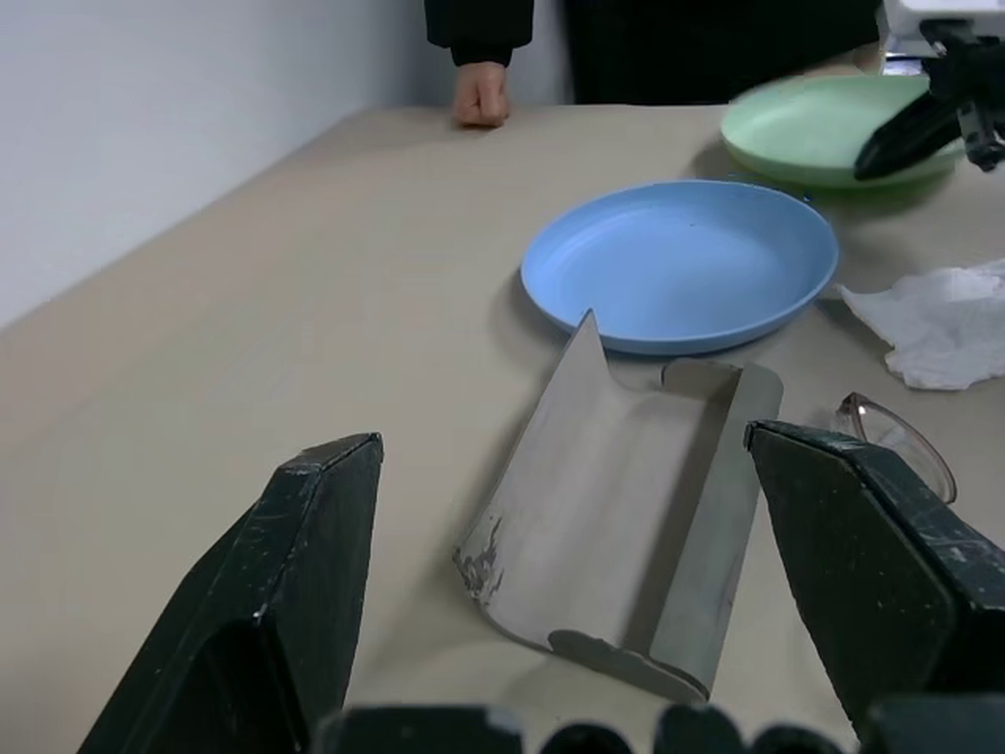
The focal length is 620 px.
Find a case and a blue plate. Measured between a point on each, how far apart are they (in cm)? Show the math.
Case: at (622, 544), depth ~ 25.2 cm
Blue plate: at (679, 264), depth ~ 39.8 cm
Gap in the image plane ~ 15.5 cm
Depth gap = 39.8 - 25.2 = 14.6 cm
Distance = sqrt(gap in the image plane**2 + depth gap**2) = sqrt(15.5**2 + 14.6**2) = 21.3 cm
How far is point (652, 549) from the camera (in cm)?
24.8
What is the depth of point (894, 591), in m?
0.07
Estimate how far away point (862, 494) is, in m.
0.07
